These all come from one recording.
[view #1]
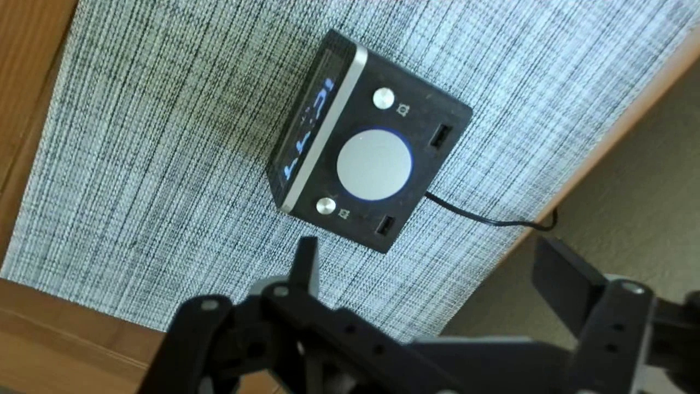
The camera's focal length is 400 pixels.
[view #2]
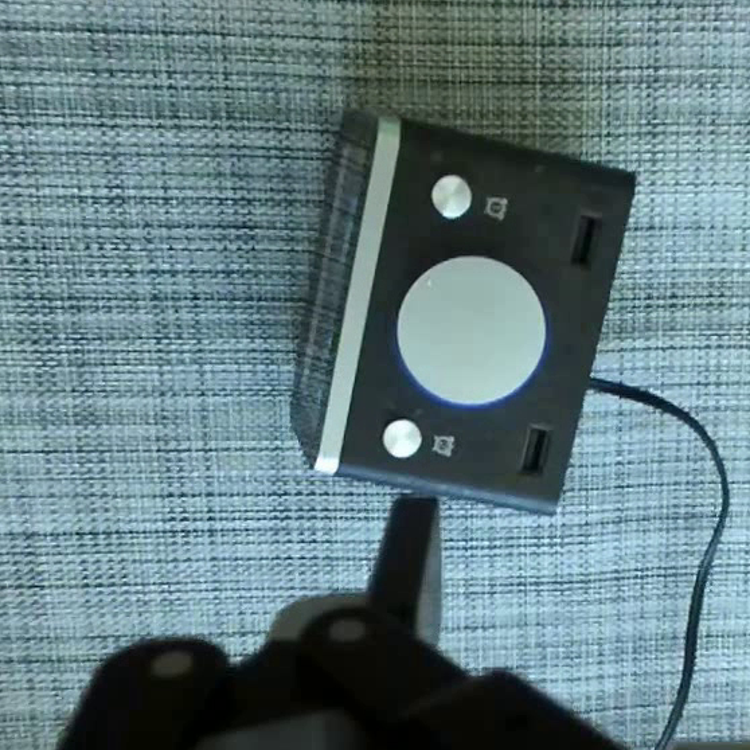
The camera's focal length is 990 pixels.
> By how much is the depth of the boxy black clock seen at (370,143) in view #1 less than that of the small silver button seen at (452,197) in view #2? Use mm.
49 mm
